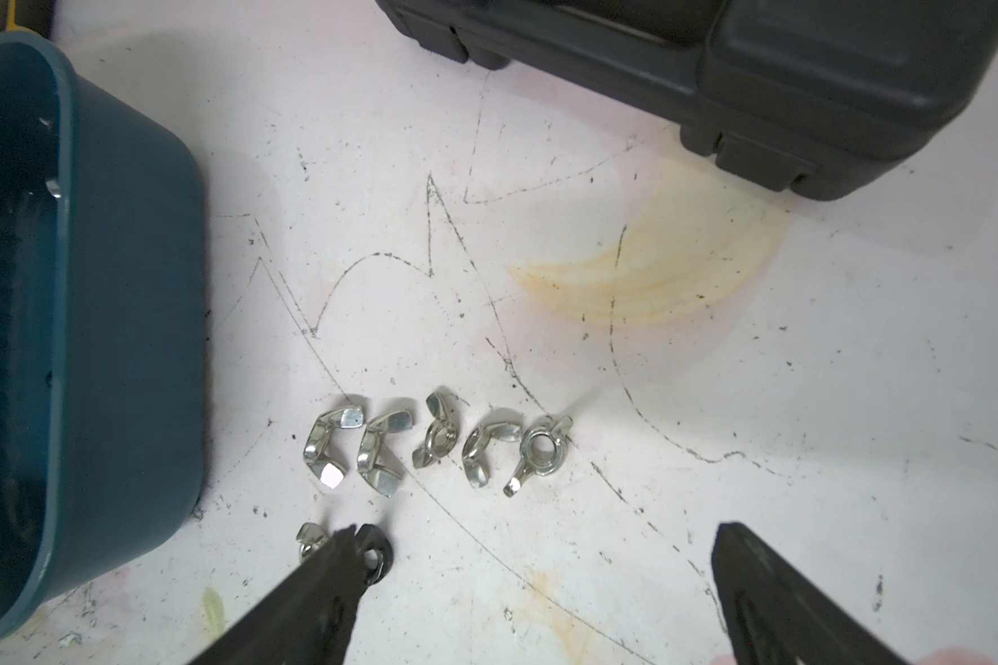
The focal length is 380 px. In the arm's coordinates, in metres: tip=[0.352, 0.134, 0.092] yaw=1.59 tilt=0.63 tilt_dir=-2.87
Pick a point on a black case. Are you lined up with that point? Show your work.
Black case: pixel (813, 90)
Going straight down, the gripper lands at: (568, 478)
Offset right in the image ≈ 0.077 m
Offset up in the image ≈ 0.118 m
Image right, in the arm's axes = (cos(yaw), sin(yaw)) = (cos(1.59), sin(1.59)) = (-0.019, 1.000)
Image up, in the arm's axes = (-sin(yaw), cos(yaw)) = (-1.000, -0.019)
Move = offset right × image right + offset up × image up = 0.077 × (-0.019, 1.000) + 0.118 × (-1.000, -0.019) = (-0.119, 0.075) m
Target = tip + move = (0.352, 0.134) + (-0.119, 0.075) = (0.233, 0.209) m
Distance to move = √((-0.119)² + 0.075²) = 0.141 m
Lined up (within 0.02 m)? 0.141 ≥ 0.02, so no
